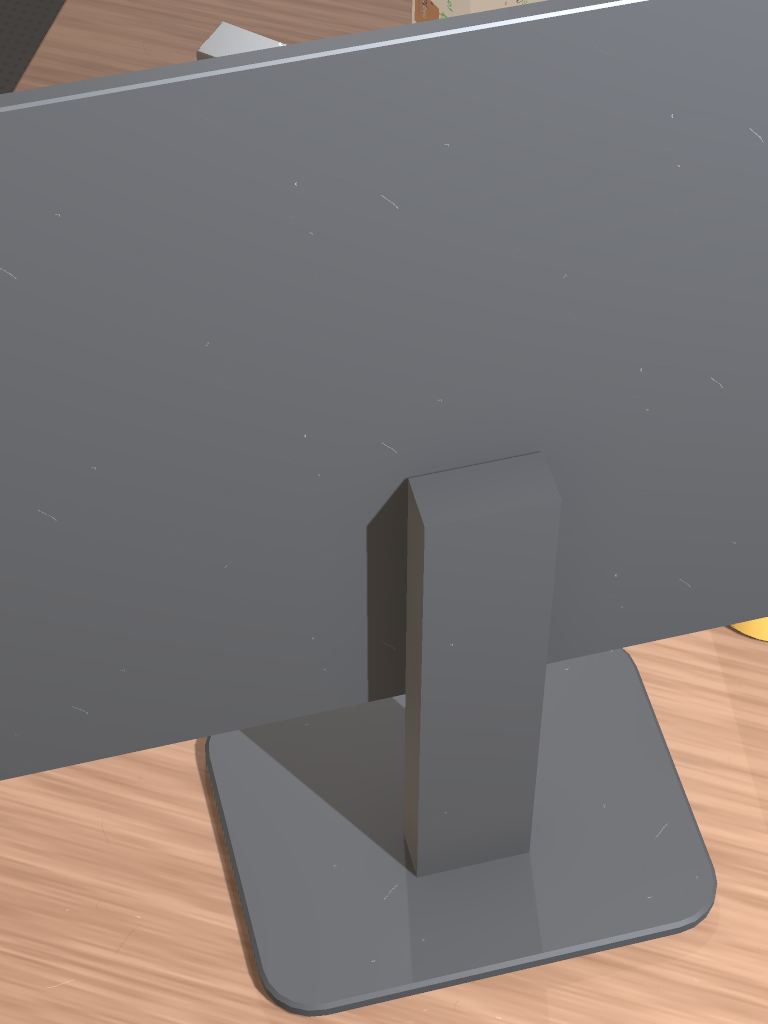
- The spot at pixel [331, 984]: more than 3 m from the lens or not? Reply YES or NO.
- NO.
- Which has the larger depth value, the monitor at [394, 463] or the spot at pixel [126, 988]?
- Of the monitor at [394, 463] and the spot at pixel [126, 988], the more remote from the camera is the spot at pixel [126, 988].
- What is the distance between the camera and the spot at pixel [522, 0]?
- Seen from the camera, the spot at pixel [522, 0] lies at a depth of 1.392 m.
